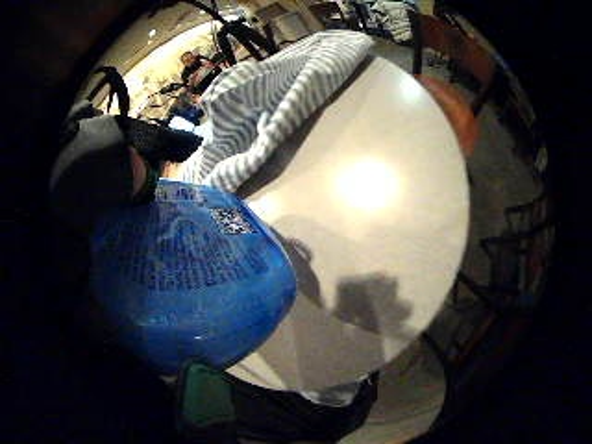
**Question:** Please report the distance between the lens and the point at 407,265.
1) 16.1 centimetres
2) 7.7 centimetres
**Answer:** 2

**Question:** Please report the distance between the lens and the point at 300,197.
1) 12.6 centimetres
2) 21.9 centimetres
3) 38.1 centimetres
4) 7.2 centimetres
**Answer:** 1

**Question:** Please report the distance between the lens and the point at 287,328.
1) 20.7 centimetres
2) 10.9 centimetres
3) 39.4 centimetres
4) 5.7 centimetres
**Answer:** 2

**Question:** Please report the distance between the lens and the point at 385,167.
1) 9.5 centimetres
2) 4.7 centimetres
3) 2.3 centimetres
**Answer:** 1

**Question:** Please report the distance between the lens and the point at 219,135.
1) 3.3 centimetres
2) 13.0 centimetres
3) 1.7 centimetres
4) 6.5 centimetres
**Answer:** 2

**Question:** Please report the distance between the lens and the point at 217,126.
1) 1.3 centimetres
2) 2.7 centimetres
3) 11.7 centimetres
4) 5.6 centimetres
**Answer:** 3

